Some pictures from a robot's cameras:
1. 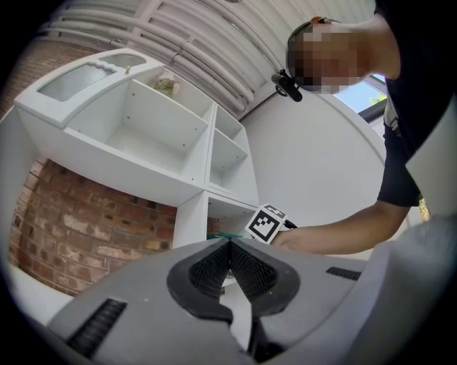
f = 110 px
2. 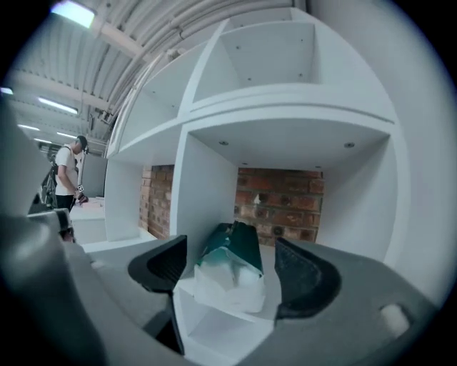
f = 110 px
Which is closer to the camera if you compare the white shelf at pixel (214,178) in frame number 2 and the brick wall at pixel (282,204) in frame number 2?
the white shelf
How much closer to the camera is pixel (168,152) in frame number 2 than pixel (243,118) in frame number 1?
1.332 meters
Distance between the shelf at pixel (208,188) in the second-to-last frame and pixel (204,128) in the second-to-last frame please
0.329 meters
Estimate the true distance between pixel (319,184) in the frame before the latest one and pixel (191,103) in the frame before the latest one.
1.036 meters
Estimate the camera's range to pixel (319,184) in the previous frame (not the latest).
0.609 meters
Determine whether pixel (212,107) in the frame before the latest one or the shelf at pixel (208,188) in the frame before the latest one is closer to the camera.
the shelf at pixel (208,188) in the frame before the latest one
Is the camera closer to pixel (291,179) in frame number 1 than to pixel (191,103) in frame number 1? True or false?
false
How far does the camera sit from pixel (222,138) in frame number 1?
0.539 meters
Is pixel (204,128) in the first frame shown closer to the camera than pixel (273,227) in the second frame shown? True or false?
false
